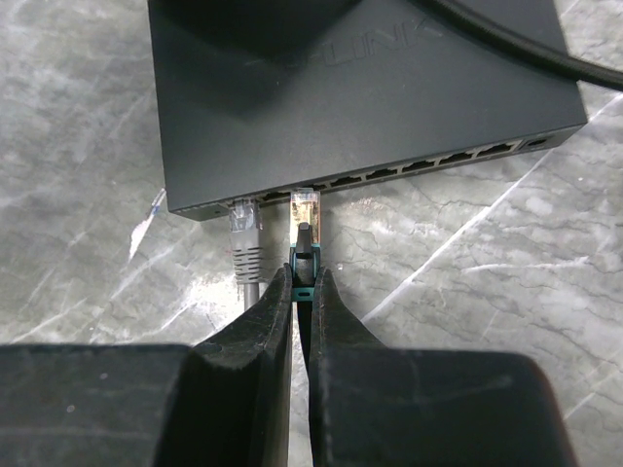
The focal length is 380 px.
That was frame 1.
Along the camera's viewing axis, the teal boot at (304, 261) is 15.0 cm out.
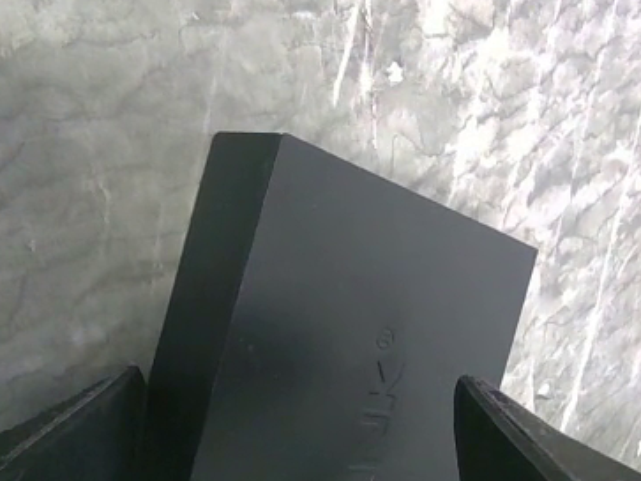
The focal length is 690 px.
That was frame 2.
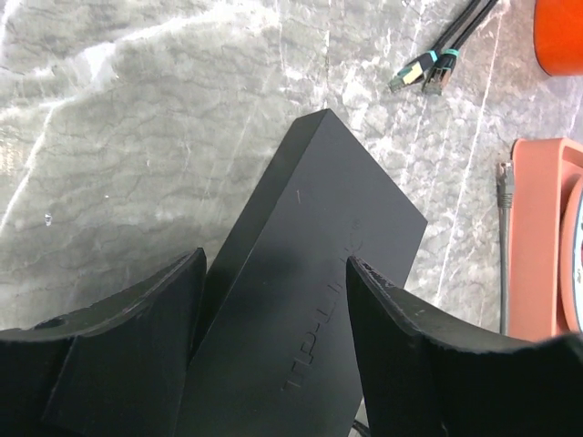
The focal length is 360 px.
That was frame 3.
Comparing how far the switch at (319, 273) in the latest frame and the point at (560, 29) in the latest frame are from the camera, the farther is the point at (560, 29) in the latest frame.
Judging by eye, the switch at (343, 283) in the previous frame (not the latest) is 15.4 cm from the camera.
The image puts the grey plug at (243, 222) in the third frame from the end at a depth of 15.7 cm.
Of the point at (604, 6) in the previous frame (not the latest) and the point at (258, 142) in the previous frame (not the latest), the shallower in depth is the point at (258, 142) in the previous frame (not the latest).
